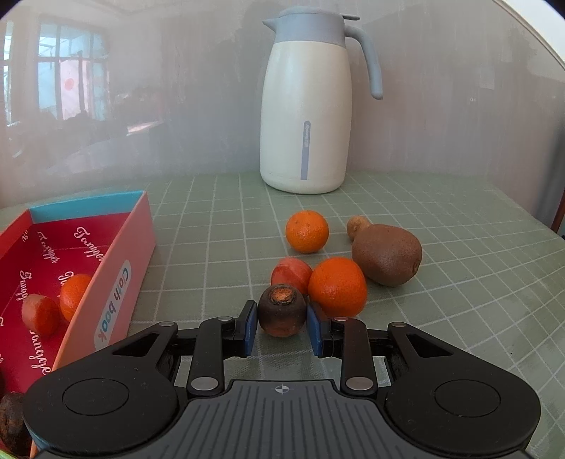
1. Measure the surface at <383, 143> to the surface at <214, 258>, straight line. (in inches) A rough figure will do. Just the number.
15
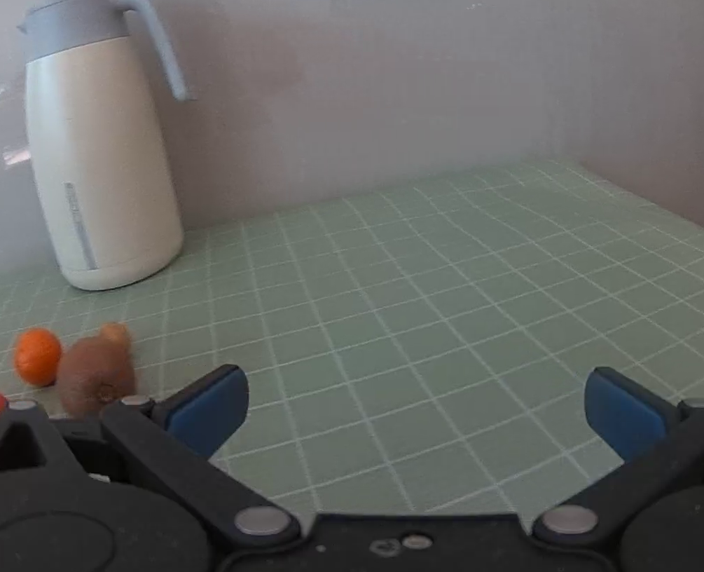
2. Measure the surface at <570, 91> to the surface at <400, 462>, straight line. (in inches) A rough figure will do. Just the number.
21
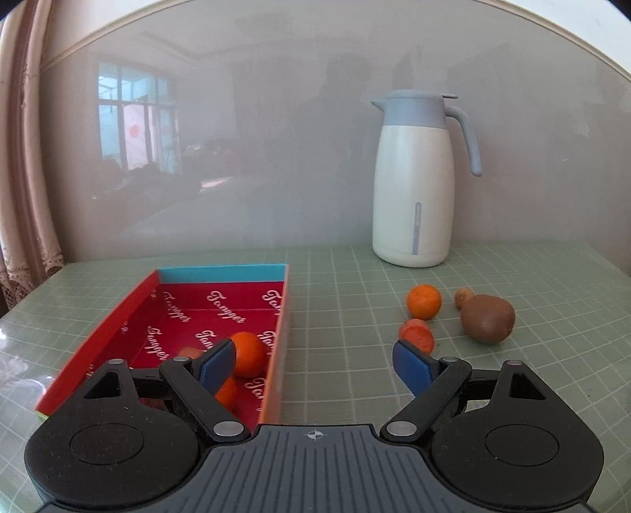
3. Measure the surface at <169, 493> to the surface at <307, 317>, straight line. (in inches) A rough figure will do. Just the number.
11
